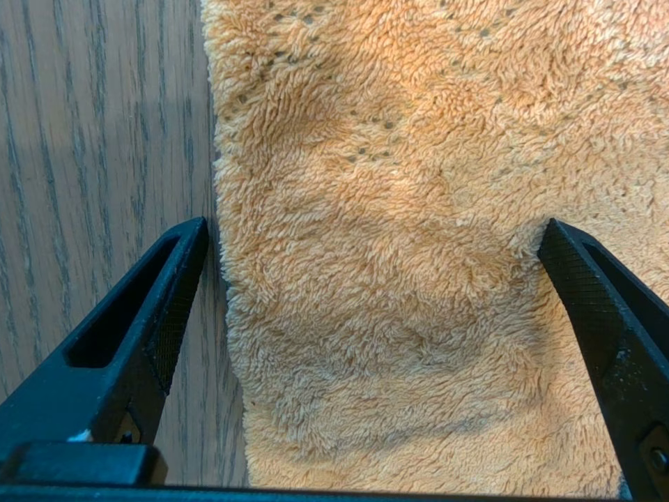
Depth reading at the spot at (427, 83) in cm? Round it. Format: JSON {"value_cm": 11}
What is the Euclidean distance between the spot at (203, 31) and the spot at (562, 231) in cm? Round it. Format: JSON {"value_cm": 10}
depth of the spot at (221, 37)
Give it in cm. Round it. Format: JSON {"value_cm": 10}
